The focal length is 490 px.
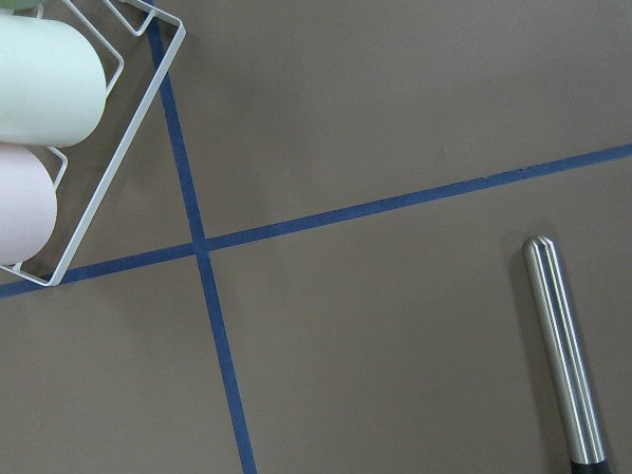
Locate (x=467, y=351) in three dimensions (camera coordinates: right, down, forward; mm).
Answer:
(119, 90, 383)

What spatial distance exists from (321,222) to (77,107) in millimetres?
186

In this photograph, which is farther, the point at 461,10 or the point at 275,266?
the point at 461,10

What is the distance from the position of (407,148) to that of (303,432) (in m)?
0.237

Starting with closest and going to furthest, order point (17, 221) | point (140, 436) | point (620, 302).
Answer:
point (17, 221)
point (140, 436)
point (620, 302)

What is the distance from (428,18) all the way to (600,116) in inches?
6.50

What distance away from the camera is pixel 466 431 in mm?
378

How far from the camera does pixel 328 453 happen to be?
371 millimetres

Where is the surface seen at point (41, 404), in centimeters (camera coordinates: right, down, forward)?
(-20.3, 12.5, 36.4)

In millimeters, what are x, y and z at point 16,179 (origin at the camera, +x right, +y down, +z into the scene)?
(-163, -31, 270)

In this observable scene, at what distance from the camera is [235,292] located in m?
0.379

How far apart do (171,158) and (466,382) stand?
0.289 metres

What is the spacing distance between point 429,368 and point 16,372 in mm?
311

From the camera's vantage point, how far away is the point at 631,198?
402mm

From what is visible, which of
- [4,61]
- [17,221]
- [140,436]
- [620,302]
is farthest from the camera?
[620,302]

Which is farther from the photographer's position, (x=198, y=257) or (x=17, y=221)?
(x=198, y=257)

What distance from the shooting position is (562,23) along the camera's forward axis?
0.413 m

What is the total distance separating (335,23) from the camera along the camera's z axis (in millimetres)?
403

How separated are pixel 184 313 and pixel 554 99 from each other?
34.5cm

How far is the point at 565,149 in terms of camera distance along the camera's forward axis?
1.322 feet

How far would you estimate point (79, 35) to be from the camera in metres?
0.296

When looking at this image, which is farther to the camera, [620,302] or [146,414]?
[620,302]

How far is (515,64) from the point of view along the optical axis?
0.407 meters
